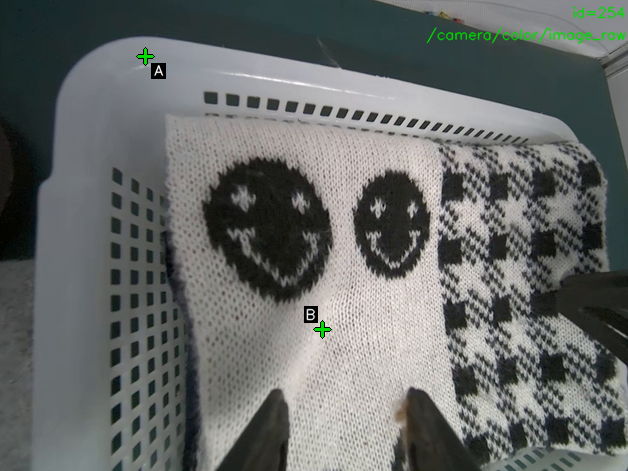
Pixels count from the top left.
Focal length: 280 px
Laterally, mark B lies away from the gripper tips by 1.6 cm left.
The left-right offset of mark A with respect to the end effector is 8.9 cm left.
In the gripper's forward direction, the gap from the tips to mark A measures 8.3 cm.
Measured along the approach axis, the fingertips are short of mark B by 5.7 cm.
